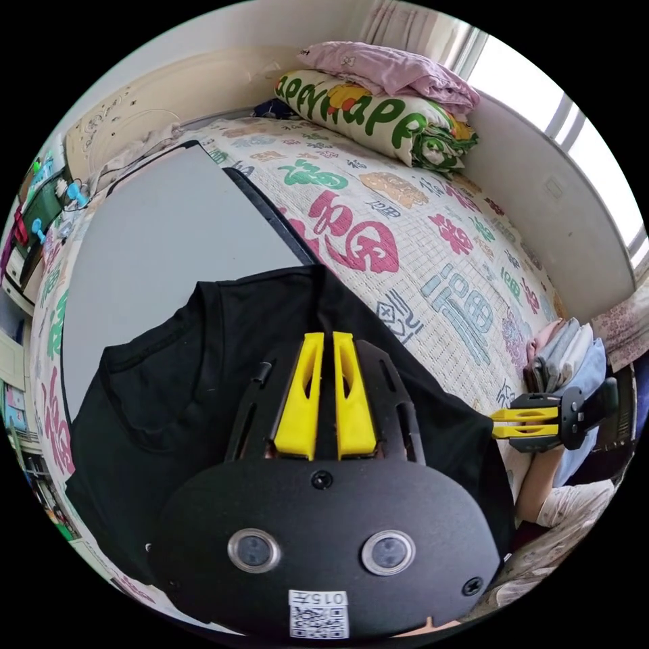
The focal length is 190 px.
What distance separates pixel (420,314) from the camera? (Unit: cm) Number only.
30.9

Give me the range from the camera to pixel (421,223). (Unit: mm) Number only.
431

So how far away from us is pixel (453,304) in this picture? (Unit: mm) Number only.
337

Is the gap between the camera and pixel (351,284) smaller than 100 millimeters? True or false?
False.

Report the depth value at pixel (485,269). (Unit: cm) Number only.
42.1

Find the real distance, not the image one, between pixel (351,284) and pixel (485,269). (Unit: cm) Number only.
44.8

